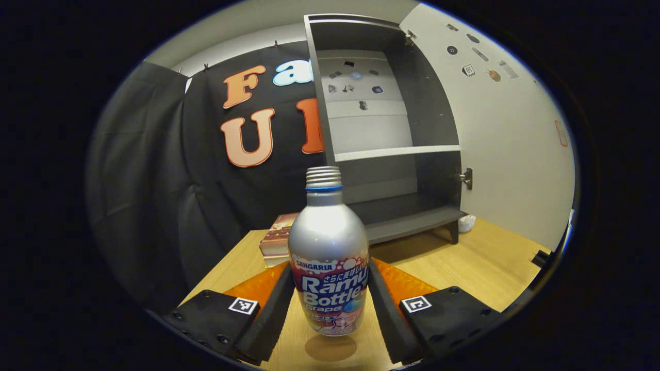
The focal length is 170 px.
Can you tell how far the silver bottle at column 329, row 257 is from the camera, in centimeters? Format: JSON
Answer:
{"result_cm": 9.6}
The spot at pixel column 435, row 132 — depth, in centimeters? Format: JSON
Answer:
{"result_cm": 45.0}
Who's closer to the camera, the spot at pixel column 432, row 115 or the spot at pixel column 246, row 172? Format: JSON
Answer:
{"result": "spot at pixel column 432, row 115"}
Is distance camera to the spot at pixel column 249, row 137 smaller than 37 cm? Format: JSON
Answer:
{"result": false}
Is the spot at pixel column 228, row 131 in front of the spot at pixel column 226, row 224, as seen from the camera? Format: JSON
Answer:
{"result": true}
